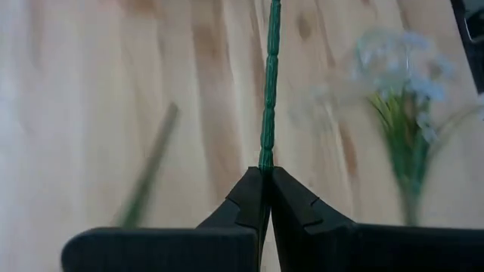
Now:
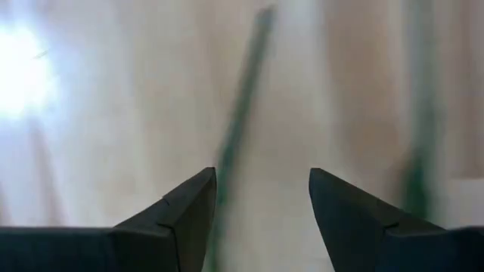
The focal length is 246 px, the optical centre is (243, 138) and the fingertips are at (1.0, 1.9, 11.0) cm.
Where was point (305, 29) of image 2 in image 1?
[195, 125]
